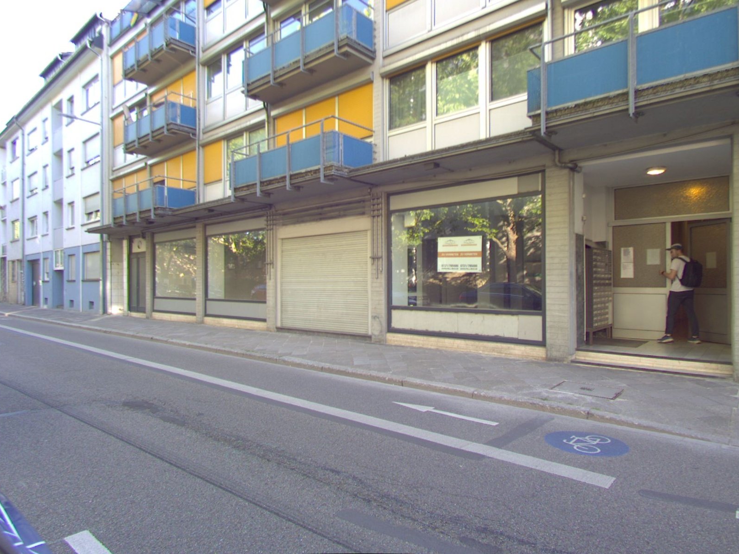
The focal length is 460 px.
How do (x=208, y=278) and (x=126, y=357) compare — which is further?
(x=208, y=278)

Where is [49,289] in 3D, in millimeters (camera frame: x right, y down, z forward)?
(-19203, 727, 27374)

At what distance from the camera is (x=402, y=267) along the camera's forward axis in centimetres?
1077

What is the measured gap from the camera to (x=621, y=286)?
948cm

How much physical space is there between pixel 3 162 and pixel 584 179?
43974 millimetres

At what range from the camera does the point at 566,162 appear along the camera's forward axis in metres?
7.75

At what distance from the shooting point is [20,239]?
3193 centimetres

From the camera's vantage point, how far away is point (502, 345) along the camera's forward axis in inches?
341

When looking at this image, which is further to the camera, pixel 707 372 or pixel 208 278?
pixel 208 278

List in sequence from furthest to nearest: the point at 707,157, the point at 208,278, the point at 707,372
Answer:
1. the point at 208,278
2. the point at 707,157
3. the point at 707,372

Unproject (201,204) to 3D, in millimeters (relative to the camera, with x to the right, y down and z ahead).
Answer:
(-5767, -2409, 15692)

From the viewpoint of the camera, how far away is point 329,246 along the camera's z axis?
38.5 feet

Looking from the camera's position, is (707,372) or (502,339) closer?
(707,372)

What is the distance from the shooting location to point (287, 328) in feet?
41.7

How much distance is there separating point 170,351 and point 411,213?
255 inches

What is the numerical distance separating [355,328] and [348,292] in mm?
888

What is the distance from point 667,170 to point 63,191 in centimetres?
2825

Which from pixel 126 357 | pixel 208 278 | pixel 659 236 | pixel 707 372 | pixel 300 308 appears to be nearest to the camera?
pixel 707 372

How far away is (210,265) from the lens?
52.0 feet

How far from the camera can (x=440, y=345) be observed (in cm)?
952

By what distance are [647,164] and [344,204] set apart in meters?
6.34

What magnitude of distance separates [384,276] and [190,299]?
12086mm

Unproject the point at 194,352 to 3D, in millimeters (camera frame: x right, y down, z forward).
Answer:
(-4083, 1710, 10712)
